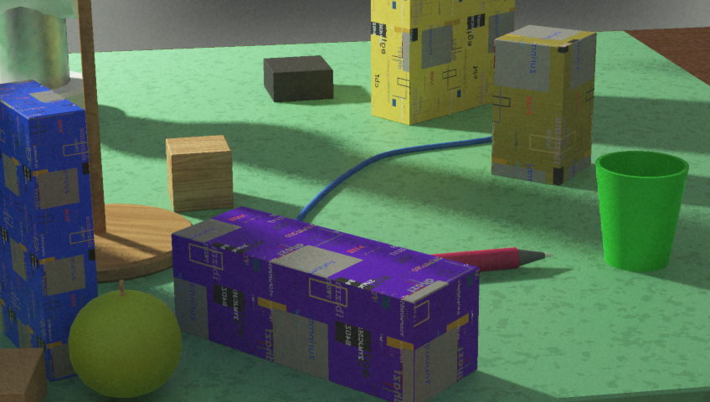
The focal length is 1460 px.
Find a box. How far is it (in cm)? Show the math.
Pixel: (542, 104)
Endpoints: (539, 182), (546, 27)
Span in pixels = sqrt((546 - 539)**2 + (182 - 27)**2) = 155 px
True span ~ 14.1 cm
Depth = focal length * true span / span in pixels = 1460 * 14.1 / 155 = 132.8 cm
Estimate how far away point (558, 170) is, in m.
1.298
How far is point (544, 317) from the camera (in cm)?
102.2
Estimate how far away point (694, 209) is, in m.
1.238
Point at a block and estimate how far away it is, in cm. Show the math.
Pixel: (199, 173)
Endpoints: (197, 136), (202, 209)
Span in pixels = sqrt((202 - 197)**2 + (209 - 136)**2) = 73 px
True span ~ 6.6 cm
Depth = focal length * true span / span in pixels = 1460 * 6.6 / 73 = 132.0 cm
